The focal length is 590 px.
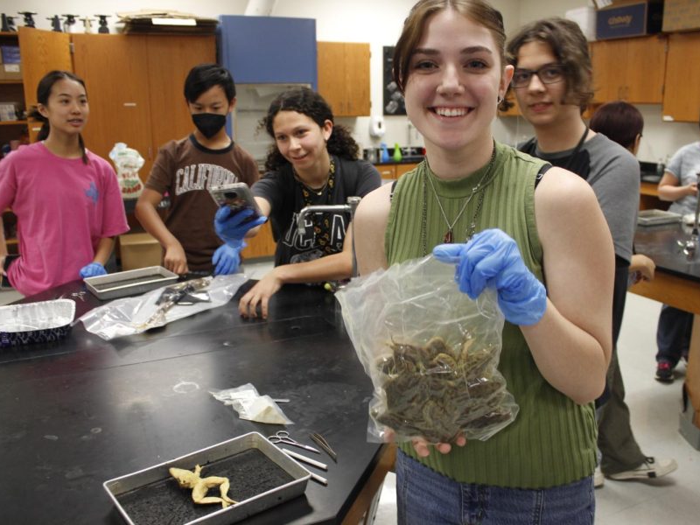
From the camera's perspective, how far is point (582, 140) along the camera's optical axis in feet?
5.29

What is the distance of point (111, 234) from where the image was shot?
8.50 feet

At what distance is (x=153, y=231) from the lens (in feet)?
8.41

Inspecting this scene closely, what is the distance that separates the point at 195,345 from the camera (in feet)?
5.45

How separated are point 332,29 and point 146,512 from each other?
6.22 meters

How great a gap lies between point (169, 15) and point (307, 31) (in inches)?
50.0

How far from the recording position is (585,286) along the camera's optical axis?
0.85 meters

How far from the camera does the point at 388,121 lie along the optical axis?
689 cm

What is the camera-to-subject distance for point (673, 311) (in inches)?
126

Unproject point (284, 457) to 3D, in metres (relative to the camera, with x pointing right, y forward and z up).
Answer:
(-0.11, 1.04, -0.34)

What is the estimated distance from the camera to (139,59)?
5201 mm

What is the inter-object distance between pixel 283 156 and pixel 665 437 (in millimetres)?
2156

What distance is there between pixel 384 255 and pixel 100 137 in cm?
480

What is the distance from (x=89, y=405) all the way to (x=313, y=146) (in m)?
1.04

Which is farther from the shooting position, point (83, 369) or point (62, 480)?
point (83, 369)

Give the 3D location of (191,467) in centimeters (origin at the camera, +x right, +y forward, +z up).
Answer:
(-28, 104, -36)

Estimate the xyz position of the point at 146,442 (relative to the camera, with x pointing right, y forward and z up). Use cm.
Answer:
(-40, 117, -35)

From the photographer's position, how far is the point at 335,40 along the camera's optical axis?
254 inches

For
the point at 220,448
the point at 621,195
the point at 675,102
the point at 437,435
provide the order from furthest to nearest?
the point at 675,102 > the point at 621,195 > the point at 220,448 > the point at 437,435

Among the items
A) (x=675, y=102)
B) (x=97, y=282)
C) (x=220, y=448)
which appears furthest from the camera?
(x=675, y=102)

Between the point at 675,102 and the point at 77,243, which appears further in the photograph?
the point at 675,102

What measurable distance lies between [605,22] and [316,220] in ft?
15.8

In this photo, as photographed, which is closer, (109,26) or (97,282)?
(97,282)
